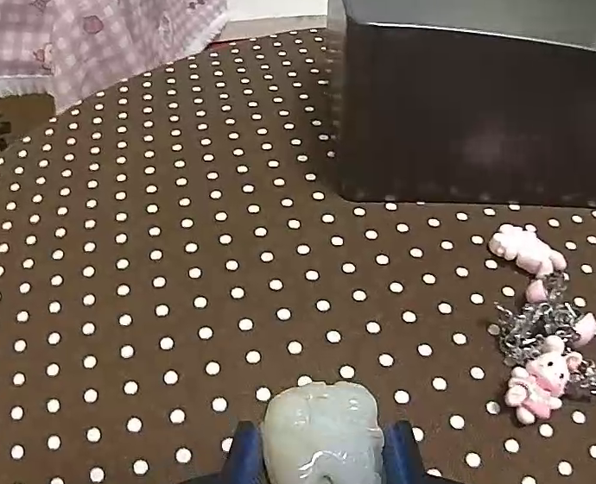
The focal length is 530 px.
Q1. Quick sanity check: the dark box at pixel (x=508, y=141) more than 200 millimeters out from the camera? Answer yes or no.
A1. no

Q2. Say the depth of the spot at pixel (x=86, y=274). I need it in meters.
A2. approximately 0.17 meters

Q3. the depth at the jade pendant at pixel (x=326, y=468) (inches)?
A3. approximately 4 inches

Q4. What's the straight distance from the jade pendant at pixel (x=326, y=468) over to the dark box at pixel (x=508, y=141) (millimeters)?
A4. approximately 123 millimeters

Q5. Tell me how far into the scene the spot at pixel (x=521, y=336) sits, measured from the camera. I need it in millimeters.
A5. approximately 141 millimeters

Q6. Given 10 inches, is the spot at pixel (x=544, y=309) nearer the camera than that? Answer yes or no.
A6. yes

